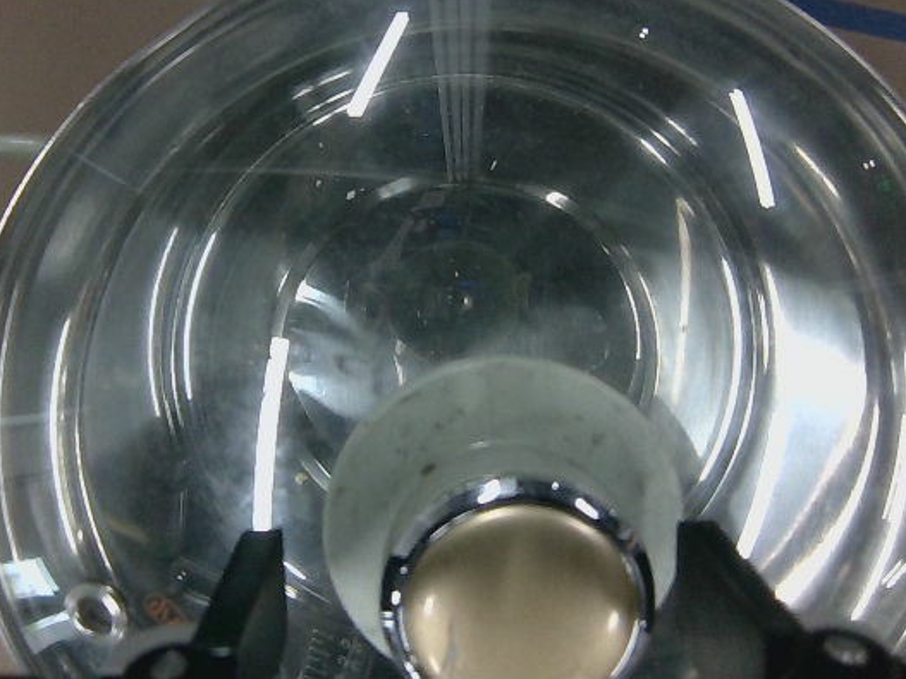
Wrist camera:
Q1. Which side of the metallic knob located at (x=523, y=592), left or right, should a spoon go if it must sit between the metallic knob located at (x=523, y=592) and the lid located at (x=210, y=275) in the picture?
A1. Left.

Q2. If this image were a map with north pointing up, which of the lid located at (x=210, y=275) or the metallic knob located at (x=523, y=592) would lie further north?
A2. The lid.

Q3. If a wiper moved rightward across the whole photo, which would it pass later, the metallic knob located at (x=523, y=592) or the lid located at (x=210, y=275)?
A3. The metallic knob.

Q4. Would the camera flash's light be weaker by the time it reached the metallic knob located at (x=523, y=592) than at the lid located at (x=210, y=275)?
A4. No.

